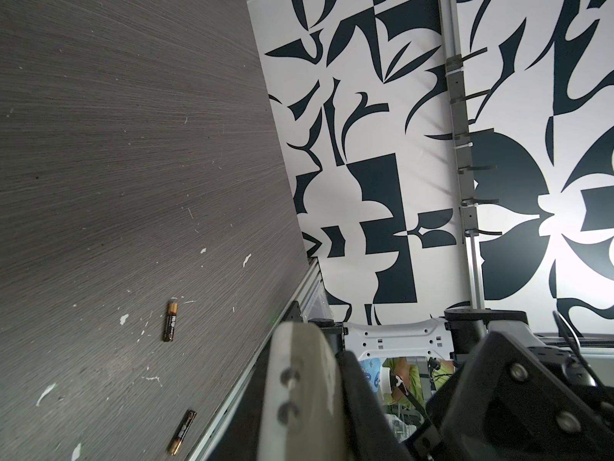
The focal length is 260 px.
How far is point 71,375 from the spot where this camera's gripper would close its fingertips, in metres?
0.265

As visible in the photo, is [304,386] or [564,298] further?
[564,298]

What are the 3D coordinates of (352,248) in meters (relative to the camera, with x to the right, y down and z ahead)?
(0.142, 0.050, 0.799)

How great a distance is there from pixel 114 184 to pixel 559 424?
39.0cm

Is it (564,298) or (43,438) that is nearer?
(43,438)

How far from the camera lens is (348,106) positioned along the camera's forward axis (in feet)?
2.221

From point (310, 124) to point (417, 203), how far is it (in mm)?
360

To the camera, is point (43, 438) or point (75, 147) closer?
point (43, 438)

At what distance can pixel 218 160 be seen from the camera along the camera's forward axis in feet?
1.493

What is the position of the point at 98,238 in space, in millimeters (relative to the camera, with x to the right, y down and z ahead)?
(-216, 7, 267)

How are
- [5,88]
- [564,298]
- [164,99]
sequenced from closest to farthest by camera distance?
[5,88] < [164,99] < [564,298]

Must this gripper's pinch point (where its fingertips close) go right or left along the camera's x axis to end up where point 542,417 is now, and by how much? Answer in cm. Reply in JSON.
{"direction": "right", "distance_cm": 10.8}

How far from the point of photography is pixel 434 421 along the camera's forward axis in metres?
0.165

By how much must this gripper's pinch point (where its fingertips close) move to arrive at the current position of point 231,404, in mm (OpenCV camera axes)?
(-119, 211, 324)

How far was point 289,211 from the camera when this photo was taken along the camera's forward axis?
2.321ft

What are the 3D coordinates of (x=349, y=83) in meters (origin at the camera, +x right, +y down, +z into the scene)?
(0.110, -0.359, 0.659)

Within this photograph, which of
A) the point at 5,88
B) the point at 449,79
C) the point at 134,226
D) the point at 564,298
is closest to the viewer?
the point at 5,88

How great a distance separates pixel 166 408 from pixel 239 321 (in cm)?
15.8

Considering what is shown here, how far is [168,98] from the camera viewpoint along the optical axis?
366 mm

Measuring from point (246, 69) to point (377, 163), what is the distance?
0.395 meters

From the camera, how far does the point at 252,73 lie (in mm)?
604

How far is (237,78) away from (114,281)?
0.450 m

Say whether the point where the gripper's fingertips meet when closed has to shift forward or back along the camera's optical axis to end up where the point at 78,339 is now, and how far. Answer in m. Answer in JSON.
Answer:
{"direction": "forward", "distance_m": 0.147}

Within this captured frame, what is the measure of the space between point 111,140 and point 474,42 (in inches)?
28.16

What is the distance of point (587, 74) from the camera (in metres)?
0.520

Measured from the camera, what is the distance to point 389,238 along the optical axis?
0.752 meters

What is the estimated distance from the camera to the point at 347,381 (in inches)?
2.99
